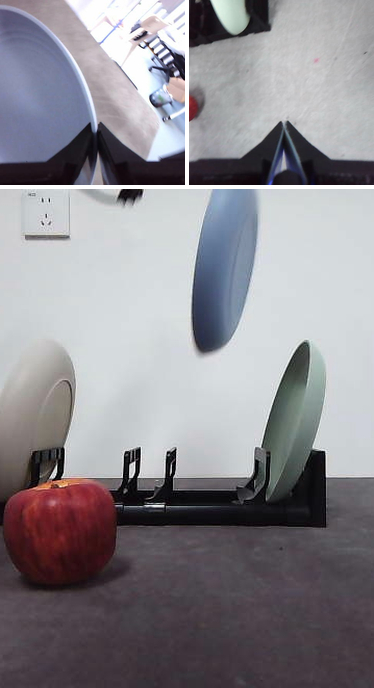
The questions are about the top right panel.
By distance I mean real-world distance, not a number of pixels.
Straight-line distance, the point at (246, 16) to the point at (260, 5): 4.3 cm.
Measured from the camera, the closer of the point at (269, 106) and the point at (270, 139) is the point at (270, 139).
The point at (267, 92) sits 37.8 cm from the camera.
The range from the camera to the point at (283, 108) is 36.0 cm.
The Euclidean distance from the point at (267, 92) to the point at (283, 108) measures 5.2 cm.
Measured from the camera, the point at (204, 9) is 43.9 cm away.
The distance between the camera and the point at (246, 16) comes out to 33.9 cm.
